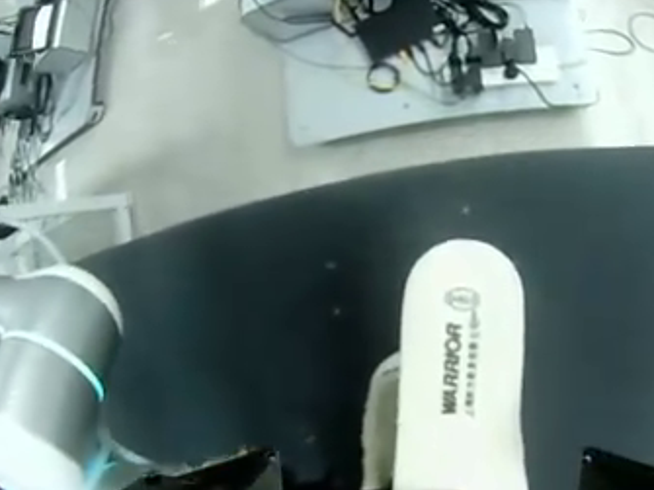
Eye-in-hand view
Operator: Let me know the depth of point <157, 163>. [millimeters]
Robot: 1404 mm
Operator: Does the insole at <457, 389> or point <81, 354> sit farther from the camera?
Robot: point <81, 354>
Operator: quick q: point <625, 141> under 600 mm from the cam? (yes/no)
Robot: no
